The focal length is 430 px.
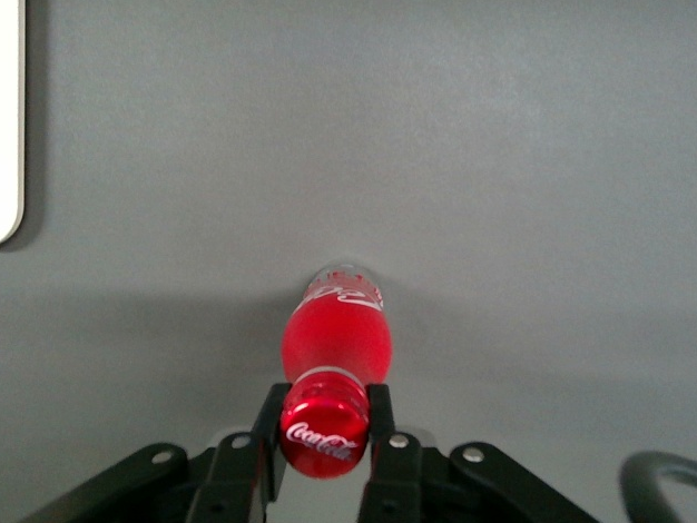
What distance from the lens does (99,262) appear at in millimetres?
299

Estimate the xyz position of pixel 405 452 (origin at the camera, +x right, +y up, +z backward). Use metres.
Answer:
(0.014, -0.046, -0.103)

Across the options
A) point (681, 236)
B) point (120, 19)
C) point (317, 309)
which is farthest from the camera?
point (681, 236)

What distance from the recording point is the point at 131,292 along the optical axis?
0.302m

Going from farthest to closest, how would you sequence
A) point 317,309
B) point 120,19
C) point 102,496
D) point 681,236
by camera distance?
point 681,236 > point 120,19 > point 317,309 > point 102,496

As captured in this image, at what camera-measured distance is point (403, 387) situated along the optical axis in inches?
12.30

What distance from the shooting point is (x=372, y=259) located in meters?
0.301

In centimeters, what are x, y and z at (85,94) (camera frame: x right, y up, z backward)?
(-17.6, 11.2, -28.5)

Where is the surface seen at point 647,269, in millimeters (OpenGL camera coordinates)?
(214, -6, -303)

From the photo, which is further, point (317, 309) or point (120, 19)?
point (120, 19)

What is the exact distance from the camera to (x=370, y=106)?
28.8cm

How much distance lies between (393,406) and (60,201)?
0.275m

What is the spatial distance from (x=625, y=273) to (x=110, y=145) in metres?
0.370

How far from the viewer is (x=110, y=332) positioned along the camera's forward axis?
0.306m

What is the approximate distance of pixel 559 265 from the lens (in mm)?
302

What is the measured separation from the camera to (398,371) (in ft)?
1.019

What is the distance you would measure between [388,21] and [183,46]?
5.37 inches

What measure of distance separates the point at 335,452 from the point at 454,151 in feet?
0.742

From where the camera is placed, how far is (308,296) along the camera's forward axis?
212 millimetres

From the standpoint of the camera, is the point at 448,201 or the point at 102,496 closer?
the point at 102,496

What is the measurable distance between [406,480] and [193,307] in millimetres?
248

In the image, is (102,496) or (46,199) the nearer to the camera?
(102,496)

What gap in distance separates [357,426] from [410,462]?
26mm
